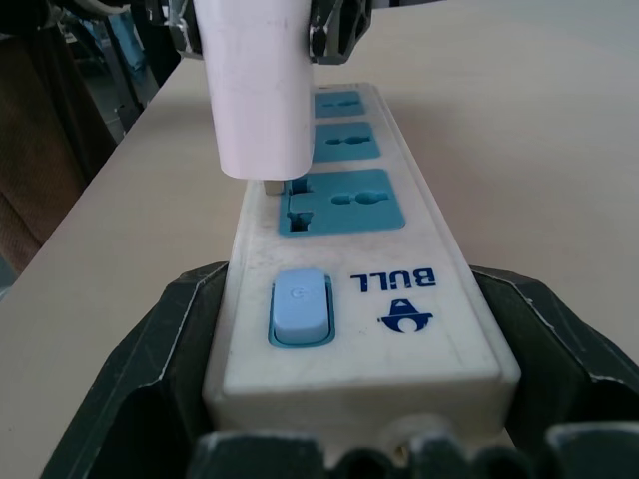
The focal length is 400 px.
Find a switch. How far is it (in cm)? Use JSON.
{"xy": [298, 305], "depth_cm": 7.5}
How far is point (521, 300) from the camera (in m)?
0.070
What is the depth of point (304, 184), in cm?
11.9
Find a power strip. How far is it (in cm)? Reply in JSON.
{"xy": [344, 269], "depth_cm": 8.6}
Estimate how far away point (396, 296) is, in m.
0.079
